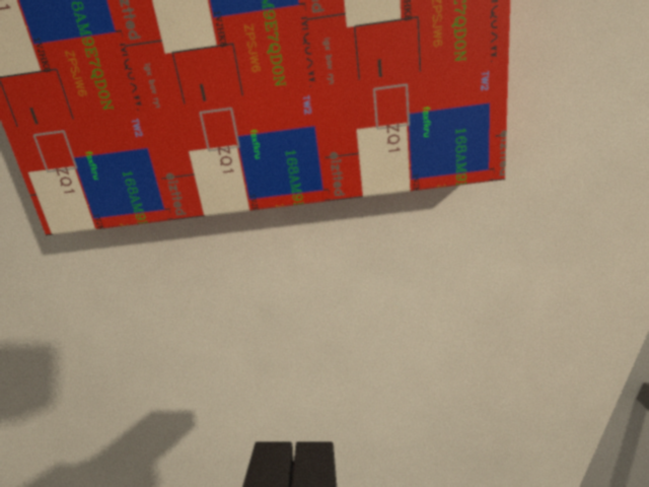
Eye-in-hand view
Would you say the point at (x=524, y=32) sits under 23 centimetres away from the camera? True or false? true
